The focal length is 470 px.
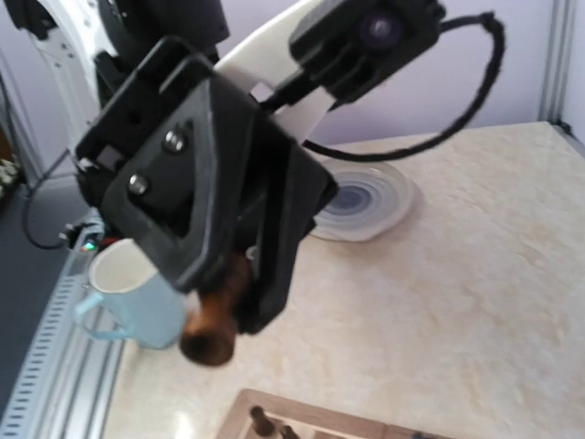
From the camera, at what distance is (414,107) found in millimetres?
836

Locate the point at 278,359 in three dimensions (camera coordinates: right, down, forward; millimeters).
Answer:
(-11, 150, 488)

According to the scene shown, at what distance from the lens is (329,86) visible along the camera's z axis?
0.177 meters

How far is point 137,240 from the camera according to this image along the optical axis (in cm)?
14.3

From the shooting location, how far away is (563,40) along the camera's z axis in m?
0.744

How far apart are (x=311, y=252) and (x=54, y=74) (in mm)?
383

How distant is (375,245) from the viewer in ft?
1.993

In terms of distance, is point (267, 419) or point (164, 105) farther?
point (267, 419)

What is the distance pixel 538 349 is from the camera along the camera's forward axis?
443mm

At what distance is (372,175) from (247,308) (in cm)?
61.7

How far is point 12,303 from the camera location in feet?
1.991

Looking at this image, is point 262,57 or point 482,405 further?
point 482,405

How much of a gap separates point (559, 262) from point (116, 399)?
21.54 inches

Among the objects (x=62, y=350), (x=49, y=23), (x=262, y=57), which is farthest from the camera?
(x=62, y=350)

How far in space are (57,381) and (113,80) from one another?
1.250 feet

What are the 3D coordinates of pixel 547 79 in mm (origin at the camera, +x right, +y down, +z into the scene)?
(496, -269, 804)

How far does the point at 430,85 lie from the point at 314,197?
72.8 centimetres

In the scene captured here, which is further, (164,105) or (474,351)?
(474,351)

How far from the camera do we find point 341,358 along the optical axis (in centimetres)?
47.8

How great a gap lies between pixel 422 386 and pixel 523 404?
99 mm

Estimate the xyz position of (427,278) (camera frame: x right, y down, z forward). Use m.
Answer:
(0.167, 0.071, 0.547)

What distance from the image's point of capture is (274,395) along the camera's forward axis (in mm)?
427

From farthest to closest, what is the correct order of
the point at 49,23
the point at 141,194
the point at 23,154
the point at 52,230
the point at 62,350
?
the point at 23,154 → the point at 52,230 → the point at 62,350 → the point at 49,23 → the point at 141,194
